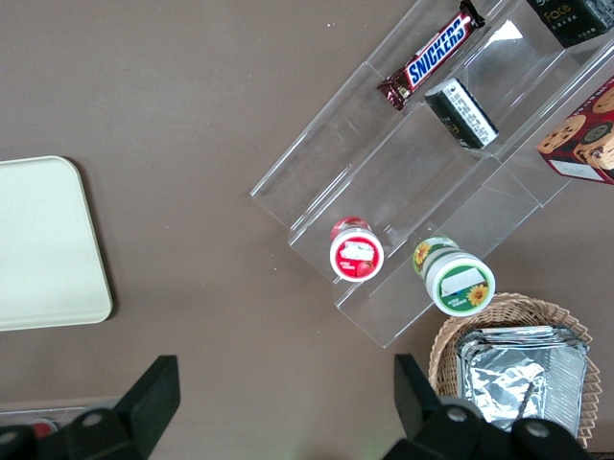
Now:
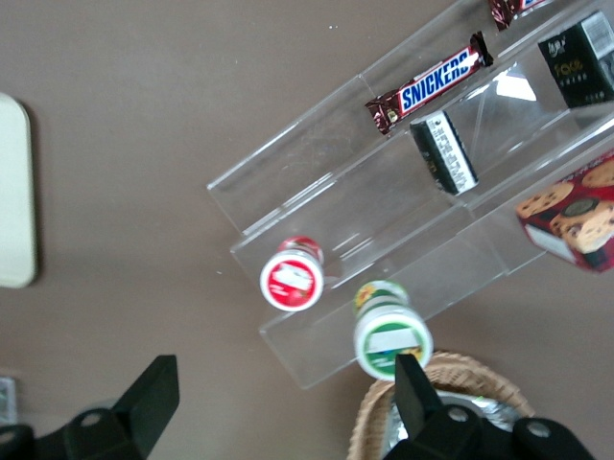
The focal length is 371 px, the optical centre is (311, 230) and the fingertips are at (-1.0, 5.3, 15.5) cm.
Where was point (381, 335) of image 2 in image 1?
[450, 279]
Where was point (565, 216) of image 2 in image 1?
[586, 143]
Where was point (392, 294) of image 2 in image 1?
[447, 246]
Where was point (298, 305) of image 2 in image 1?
[367, 274]
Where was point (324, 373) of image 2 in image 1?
[400, 328]
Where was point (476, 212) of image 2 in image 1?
[502, 159]
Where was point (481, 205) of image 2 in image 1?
[506, 152]
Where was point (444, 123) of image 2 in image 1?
[458, 88]
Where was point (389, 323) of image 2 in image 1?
[456, 267]
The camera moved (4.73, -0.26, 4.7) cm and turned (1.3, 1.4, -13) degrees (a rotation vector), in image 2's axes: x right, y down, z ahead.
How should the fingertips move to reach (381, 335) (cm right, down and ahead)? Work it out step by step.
In image 1: (450, 279)
Lens distortion: small
Corrected for the turn = (450, 279) rotated by (-1.3, -1.4, 13) degrees = (425, 316)
Disparity in x = 425 - 381 = 44 px
Pixels from centre = 425 - 311 = 114 px
Depth = (focal length · move right - pixels from centre · move ahead) / disparity = (371 · 4.73 - 114 · 4.7) / 44 = (1754.83 - 535.8) / 44 = 1219.03 / 44 = 27.7 cm
Right of the camera = (x - centre x) · depth / focal length = (381 - 311) · 27.7 / 371 = 5.2 cm
Down from the camera = (y - centre y) · depth / focal length = (335 - 230) · 27.7 / 371 = 7.8 cm
Offset = (right, down, depth) - fingertips = (5.2, 7.8, 27.7) - (-1.0, 5.3, 15.5) = (6.2, 2.5, 12.2) cm
Would the fingertips close on that exact spot? no
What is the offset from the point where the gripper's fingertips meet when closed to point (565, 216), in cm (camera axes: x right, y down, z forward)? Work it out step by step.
In image 1: (586, 143)
Lens distortion: small
Corrected for the turn = (586, 143) rotated by (-1.3, -1.4, 13) degrees = (583, 215)
Disparity in x = 583 - 565 = 18 px
Pixels from centre = 583 - 311 = 272 px
Depth = (focal length · move right - pixels from centre · move ahead) / disparity = (371 · 4.73 - 272 · 4.7) / 18 = (1754.83 - 1278.4) / 18 = 476.43 / 18 = 26.5 cm
Right of the camera ≈ 18.4 cm
Down from the camera ≈ -1.0 cm
Offset = (right, down, depth) - fingertips = (18.4, -1.0, 26.5) - (-1.0, 5.3, 15.5) = (19.4, -6.3, 11.0) cm
Would the fingertips close on that exact spot? no
